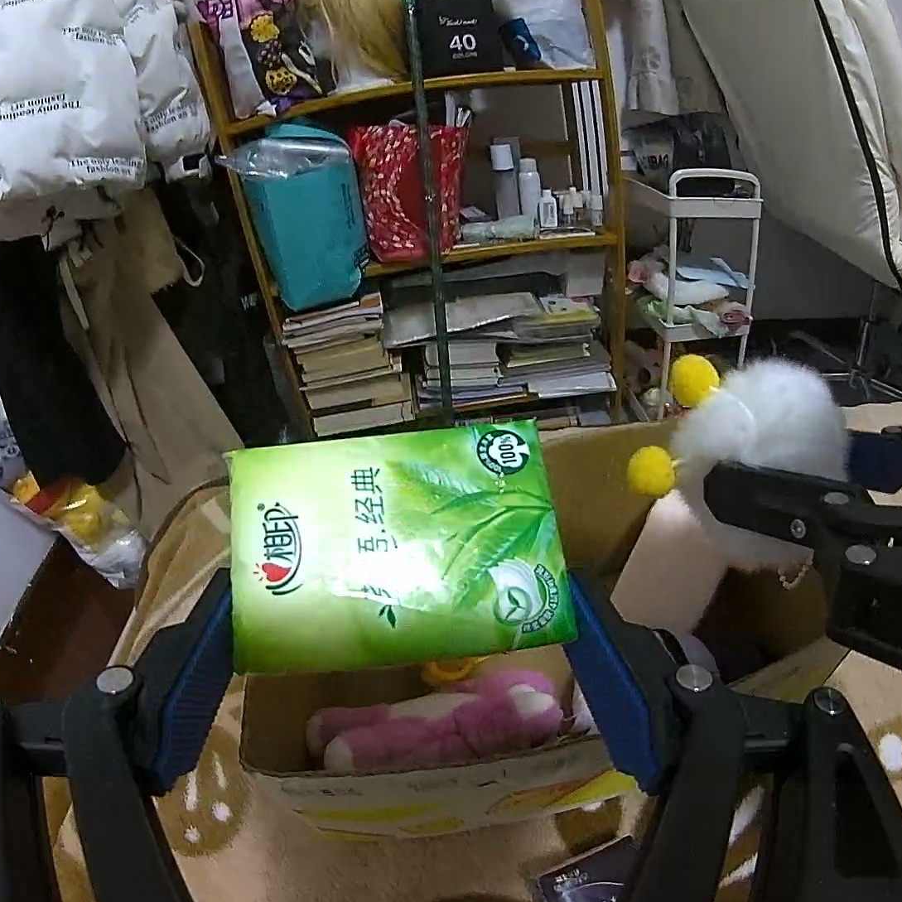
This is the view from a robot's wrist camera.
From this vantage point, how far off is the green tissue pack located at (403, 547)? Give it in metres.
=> From where the picture was taken, the green tissue pack located at (403, 547) is about 0.101 m away.
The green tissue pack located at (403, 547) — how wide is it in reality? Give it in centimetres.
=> Edge to edge, the green tissue pack located at (403, 547) spans 4.8 cm.
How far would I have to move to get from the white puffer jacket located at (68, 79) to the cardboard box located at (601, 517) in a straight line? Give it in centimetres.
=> The straight-line distance between the white puffer jacket located at (68, 79) and the cardboard box located at (601, 517) is 71.1 cm.
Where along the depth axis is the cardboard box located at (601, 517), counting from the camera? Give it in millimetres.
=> The cardboard box located at (601, 517) sits 261 mm from the camera.
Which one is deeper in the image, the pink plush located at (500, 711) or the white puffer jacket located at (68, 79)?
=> Between the white puffer jacket located at (68, 79) and the pink plush located at (500, 711), the greater distance from the camera belongs to the white puffer jacket.
